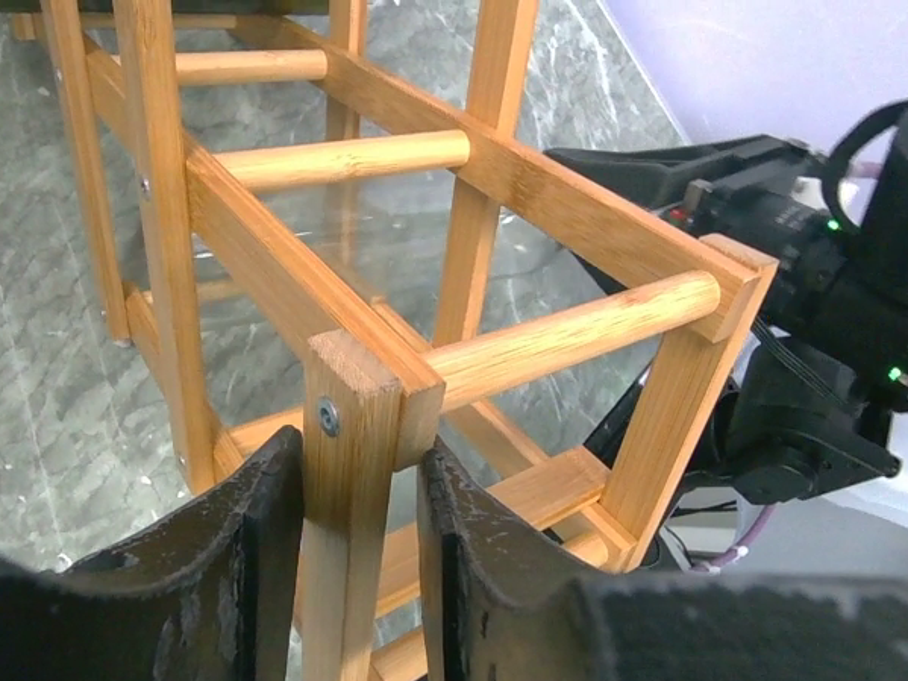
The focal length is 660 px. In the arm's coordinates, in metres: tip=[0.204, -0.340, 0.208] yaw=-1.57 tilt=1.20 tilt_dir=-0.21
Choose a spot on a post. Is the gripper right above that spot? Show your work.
Post: at (352, 386)
Where the gripper would land: (362, 444)
Offset right in the image ≈ -0.022 m
Offset up in the image ≈ 0.003 m
Image right, in the arm's axes = (cos(yaw), sin(yaw)) = (cos(-1.57), sin(-1.57)) = (0.001, -1.000)
Image up, in the arm's axes = (-sin(yaw), cos(yaw)) = (1.000, 0.001)
Move = offset right × image right + offset up × image up = -0.022 × (0.001, -1.000) + 0.003 × (1.000, 0.001) = (0.003, 0.022) m
Target = tip + move = (0.204, -0.340) + (0.003, 0.022) = (0.207, -0.318) m
Length of the move = √(0.003² + 0.022²) = 0.022 m
Lined up (within 0.02 m)? 0.022 ≥ 0.02, so no
